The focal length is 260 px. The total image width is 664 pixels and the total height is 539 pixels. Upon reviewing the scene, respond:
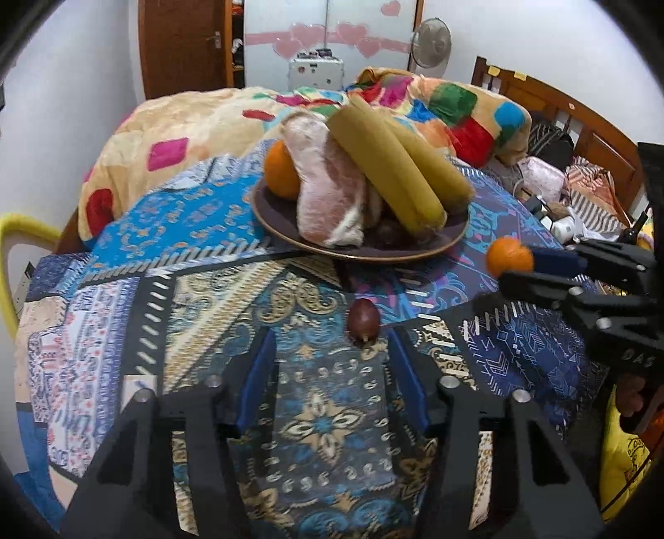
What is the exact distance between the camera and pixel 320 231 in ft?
0.54

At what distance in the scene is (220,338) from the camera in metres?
0.14

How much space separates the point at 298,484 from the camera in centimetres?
8.5

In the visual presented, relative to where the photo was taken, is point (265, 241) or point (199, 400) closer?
point (199, 400)

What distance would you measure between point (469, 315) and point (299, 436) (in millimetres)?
130

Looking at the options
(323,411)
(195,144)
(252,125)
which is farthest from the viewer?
(252,125)

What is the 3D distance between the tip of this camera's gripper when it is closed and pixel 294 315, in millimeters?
33

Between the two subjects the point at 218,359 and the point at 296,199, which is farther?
the point at 296,199

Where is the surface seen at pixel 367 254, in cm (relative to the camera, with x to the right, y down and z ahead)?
(2.2, -0.8, 16.0)

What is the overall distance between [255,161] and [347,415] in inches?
15.87

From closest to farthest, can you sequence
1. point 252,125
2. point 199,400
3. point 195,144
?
point 199,400, point 195,144, point 252,125

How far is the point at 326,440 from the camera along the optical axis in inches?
4.02

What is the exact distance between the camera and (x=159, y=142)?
1.346 feet

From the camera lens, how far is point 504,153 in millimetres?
606

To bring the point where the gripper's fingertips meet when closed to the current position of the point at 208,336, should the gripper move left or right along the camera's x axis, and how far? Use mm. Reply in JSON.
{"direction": "left", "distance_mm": 76}

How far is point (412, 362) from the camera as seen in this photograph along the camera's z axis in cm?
8.9

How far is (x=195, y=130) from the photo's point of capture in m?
0.44

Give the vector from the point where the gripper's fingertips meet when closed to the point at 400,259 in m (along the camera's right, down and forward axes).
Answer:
(0.042, -0.040, 0.024)

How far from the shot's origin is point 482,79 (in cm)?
109.2

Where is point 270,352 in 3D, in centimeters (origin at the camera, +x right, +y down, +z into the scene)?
(-2.7, 3.7, 10.4)

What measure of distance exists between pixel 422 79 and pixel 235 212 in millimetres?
817

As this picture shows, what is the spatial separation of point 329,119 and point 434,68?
6.732 feet

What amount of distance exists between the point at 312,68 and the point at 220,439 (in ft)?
5.94

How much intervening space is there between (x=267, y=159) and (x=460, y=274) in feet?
0.60

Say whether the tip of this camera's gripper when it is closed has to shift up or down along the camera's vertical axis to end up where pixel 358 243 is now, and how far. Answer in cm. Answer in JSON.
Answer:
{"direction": "up", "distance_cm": 5.1}

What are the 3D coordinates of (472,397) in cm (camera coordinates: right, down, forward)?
(4.5, 4.2, 6.6)

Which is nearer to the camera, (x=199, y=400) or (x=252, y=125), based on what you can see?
(x=199, y=400)
